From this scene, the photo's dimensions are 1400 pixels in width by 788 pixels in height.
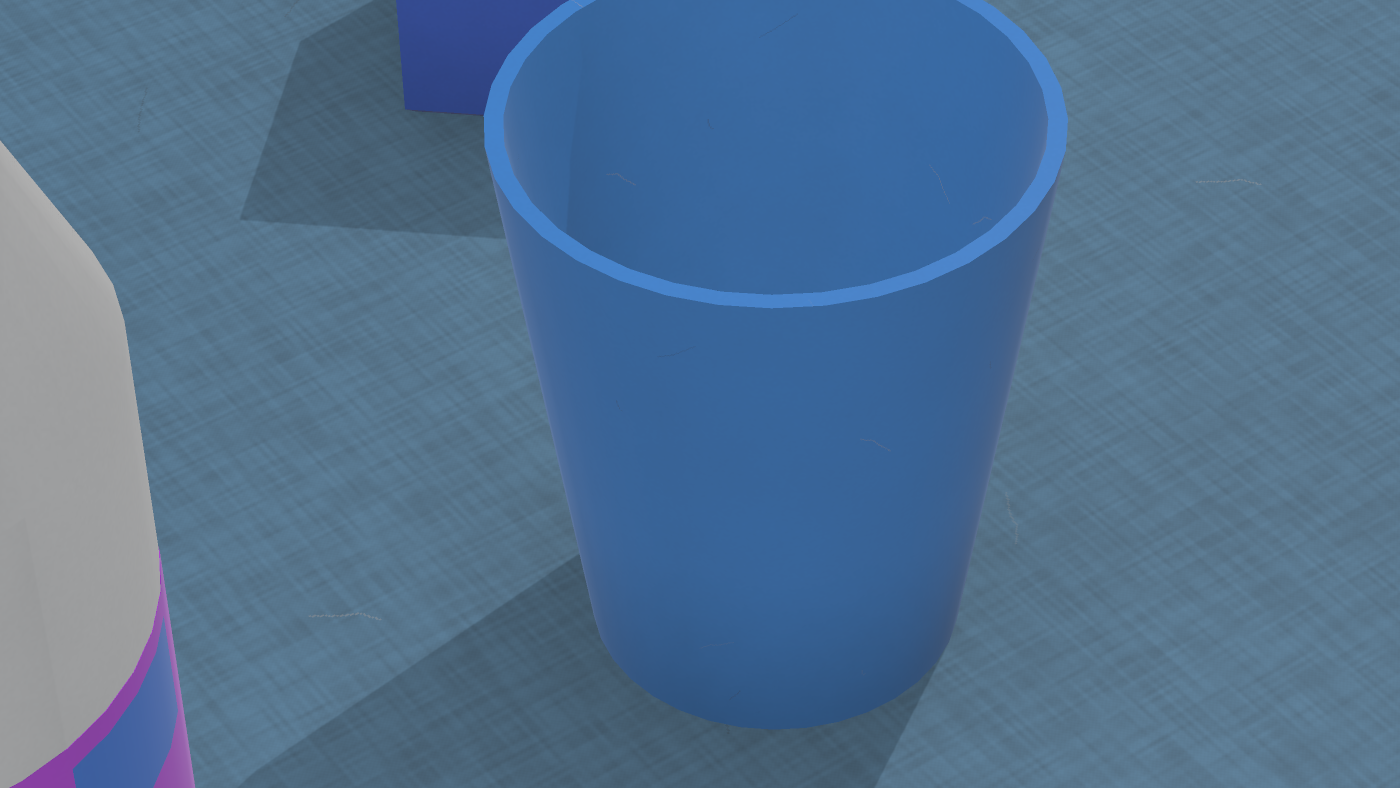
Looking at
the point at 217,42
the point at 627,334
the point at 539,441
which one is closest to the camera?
the point at 627,334

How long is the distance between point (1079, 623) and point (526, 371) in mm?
116

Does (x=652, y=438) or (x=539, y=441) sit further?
(x=539, y=441)

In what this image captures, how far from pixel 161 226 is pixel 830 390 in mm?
206

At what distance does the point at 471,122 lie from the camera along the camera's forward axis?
2.490 ft

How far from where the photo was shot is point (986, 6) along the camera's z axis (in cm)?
61.2

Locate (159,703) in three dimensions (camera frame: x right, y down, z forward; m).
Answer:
(-0.063, 0.036, 0.452)

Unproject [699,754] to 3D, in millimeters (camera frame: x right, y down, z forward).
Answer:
(0, 59, 633)

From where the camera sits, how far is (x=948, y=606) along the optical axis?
25.12 inches

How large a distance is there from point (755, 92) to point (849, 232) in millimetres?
30

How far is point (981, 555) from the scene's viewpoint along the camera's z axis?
0.67 metres

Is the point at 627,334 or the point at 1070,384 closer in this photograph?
the point at 627,334

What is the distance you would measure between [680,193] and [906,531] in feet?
0.24

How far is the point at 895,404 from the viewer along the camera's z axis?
58.1cm

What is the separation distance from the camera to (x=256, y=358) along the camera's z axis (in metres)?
0.71

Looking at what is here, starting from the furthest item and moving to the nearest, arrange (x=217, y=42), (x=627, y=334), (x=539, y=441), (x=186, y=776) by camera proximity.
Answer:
(x=217, y=42), (x=539, y=441), (x=627, y=334), (x=186, y=776)

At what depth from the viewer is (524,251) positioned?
1.908 ft

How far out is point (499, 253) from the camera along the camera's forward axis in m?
0.73

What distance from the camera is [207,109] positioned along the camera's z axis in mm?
763

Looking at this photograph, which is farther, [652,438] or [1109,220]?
[1109,220]

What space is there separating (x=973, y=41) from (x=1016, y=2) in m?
0.17

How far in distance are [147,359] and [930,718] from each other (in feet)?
0.55

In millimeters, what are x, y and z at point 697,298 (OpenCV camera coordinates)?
(0, -14, 560)
